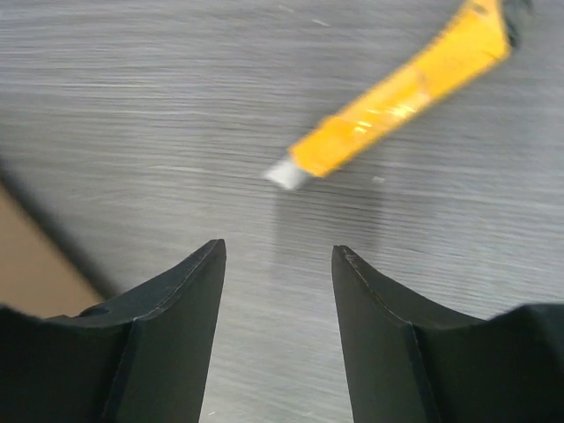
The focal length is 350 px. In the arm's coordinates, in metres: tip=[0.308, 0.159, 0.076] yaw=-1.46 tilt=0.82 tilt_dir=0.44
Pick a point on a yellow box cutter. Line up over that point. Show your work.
Yellow box cutter: pixel (480, 37)
Going straight down, the gripper lands at: (311, 230)
Gap right in the picture ~ 0.083 m
Gap up in the picture ~ 0.099 m
Picture right, in the arm's axes = (cos(yaw), sin(yaw)) = (cos(-1.46), sin(-1.46)) = (0.111, -0.994)
Picture up, in the arm's axes = (-sin(yaw), cos(yaw)) = (0.994, 0.111)
Move = gap right * picture right + gap up * picture up = 0.083 * (0.111, -0.994) + 0.099 * (0.994, 0.111) = (0.108, -0.072) m
Target = tip + move = (0.308, 0.159) + (0.108, -0.072) = (0.416, 0.087) m
Length of the move = sqrt(0.108**2 + (-0.072)**2) = 0.130 m
Already lined up (within 0.02 m)? 0.130 >= 0.02, so no
